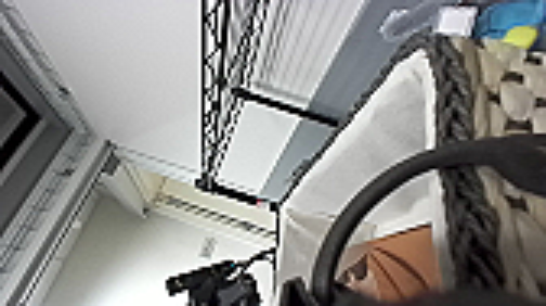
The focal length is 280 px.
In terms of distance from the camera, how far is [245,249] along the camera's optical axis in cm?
284.4

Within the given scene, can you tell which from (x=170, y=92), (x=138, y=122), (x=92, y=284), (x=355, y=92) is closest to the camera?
(x=355, y=92)

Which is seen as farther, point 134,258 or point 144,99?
point 134,258

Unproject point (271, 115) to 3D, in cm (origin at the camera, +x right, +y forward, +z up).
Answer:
(2.2, 101.4, 14.3)

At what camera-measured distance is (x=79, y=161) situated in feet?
4.963

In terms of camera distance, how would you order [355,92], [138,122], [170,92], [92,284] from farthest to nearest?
[92,284] > [138,122] > [170,92] > [355,92]

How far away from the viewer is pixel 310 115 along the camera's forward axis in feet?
2.820

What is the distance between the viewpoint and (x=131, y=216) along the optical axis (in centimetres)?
282.8

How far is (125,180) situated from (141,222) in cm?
93.8

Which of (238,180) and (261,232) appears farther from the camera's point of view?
(261,232)

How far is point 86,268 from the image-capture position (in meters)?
2.615

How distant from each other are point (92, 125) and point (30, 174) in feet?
1.242

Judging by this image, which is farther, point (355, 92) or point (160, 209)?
point (160, 209)

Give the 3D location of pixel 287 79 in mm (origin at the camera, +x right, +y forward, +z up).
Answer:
(67, 849, 227)

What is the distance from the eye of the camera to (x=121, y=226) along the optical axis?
278.7cm

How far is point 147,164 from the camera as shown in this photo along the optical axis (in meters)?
1.699

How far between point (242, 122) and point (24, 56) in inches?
34.54

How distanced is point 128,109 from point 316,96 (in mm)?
866

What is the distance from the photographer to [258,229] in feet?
9.435

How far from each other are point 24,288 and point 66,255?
1.616 meters

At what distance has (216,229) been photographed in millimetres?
2834

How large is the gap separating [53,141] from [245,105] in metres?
1.178

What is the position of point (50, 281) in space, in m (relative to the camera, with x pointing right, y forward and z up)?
(-1.931, 2.531, -1.132)
